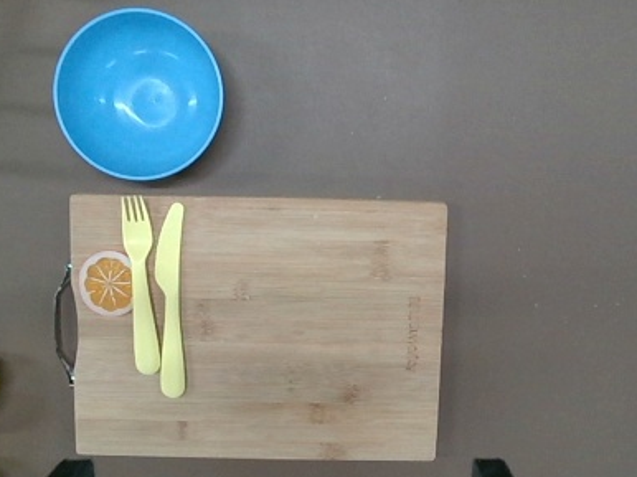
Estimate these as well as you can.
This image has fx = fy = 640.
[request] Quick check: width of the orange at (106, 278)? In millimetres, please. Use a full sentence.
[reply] The orange at (106, 278) measures 47mm across.
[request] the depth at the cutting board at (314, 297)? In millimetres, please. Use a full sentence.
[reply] From the viewpoint of this photo, the cutting board at (314, 297) is 569mm away.
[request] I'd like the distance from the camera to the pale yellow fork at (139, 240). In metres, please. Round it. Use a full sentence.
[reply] The z-distance from the camera to the pale yellow fork at (139, 240) is 0.56m.
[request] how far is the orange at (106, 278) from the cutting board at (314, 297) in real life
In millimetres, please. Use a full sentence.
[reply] The straight-line distance between the cutting board at (314, 297) and the orange at (106, 278) is 184mm.
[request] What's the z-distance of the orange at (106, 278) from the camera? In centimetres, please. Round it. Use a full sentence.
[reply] The camera is separated from the orange at (106, 278) by 56cm.
